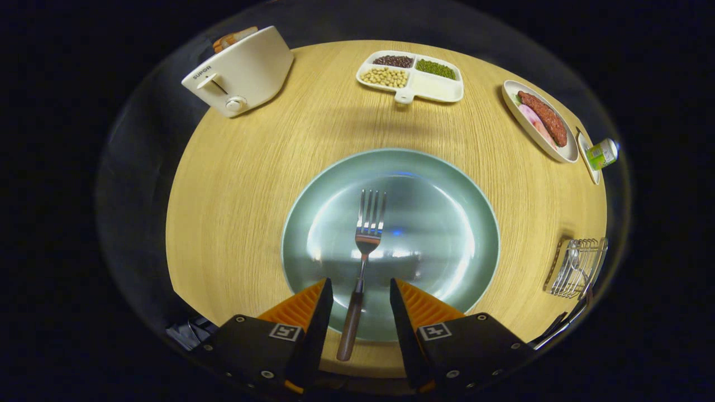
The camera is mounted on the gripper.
Prompt: How far is it from the point at (517, 223) over to the point at (228, 121)? (in millimetres)
Response: 500 millimetres.

Prompt: Along the viewing direction, how far away is the point at (517, 223)? (in millimetres)
Response: 166 millimetres.

Prompt: what is distance of the point at (341, 291) to the camera
(in millimetres)
Response: 172 millimetres.

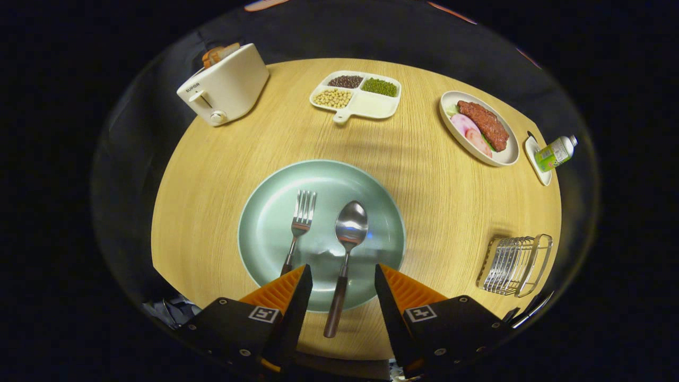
Prompt: How far is it from the point at (289, 295) over to the point at (241, 136)? (in millimetres)
Response: 325 millimetres.

Prompt: Along the viewing direction, how far away is the point at (325, 166)? (in millimetres)
Response: 220 millimetres.

Prompt: what is distance of the point at (289, 295) to the camera
(in millimetres)
Response: 93 millimetres.

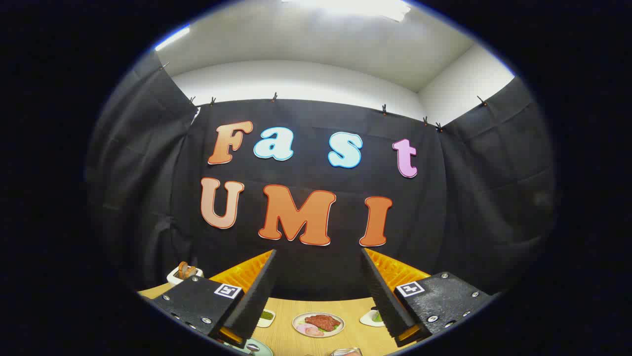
Prompt: How far is it from the point at (373, 217) over to the point at (249, 139)? (in millimetres)
Response: 839 millimetres.

Prompt: Along the viewing direction, how far away is the point at (370, 94)? (in millimetres)
Response: 1780 millimetres.

Prompt: what is distance of the point at (373, 217) to the camera
(in millimetres)
Response: 776 millimetres.

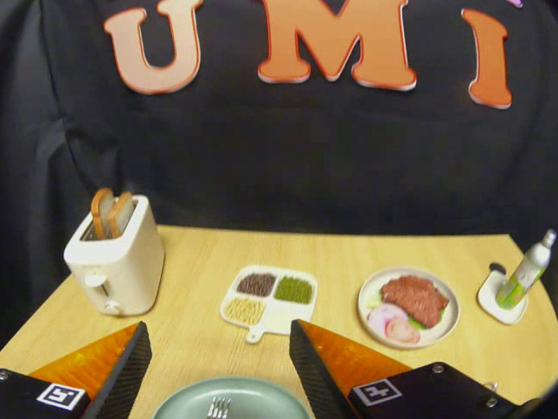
Prompt: How far is it from the point at (64, 137) over to the point at (168, 209)? (in millimetres)
Response: 448 millimetres.

Prompt: Along the viewing direction, how far away is the point at (175, 192)? (in millimetres)
Response: 803 millimetres.

Prompt: what is distance of the point at (111, 78) to the camera
(in millimetres)
Response: 598 millimetres.

